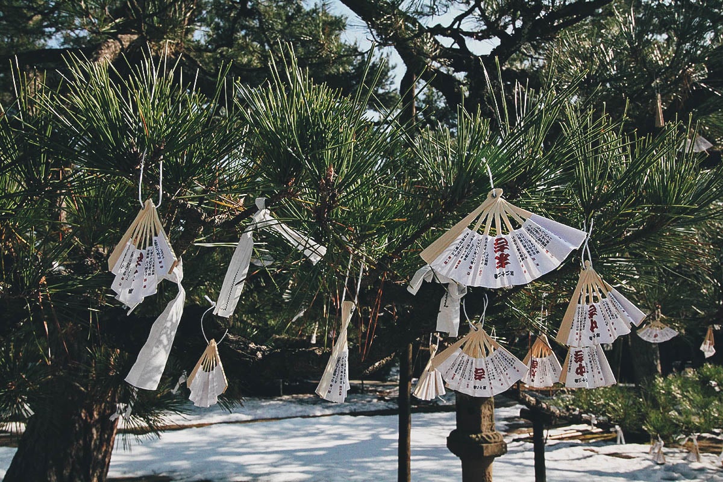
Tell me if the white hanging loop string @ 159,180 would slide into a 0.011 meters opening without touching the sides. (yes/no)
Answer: no
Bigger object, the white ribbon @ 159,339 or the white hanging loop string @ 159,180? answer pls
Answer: the white ribbon
